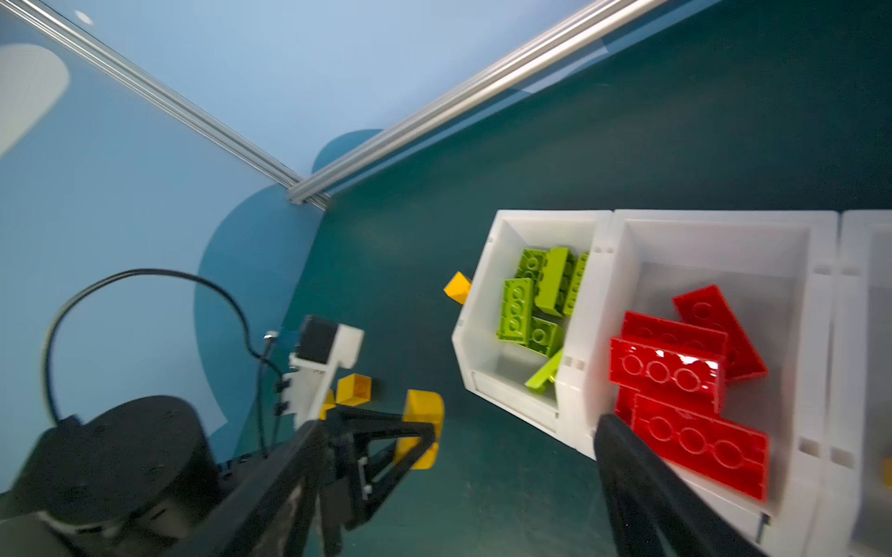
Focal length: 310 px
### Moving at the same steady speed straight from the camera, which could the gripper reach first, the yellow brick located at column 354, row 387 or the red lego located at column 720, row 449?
The red lego

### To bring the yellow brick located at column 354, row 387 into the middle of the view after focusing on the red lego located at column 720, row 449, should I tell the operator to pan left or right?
Left

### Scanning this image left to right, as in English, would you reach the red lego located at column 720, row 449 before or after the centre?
After

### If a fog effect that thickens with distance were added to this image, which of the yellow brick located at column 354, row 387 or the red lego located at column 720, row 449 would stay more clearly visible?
The red lego

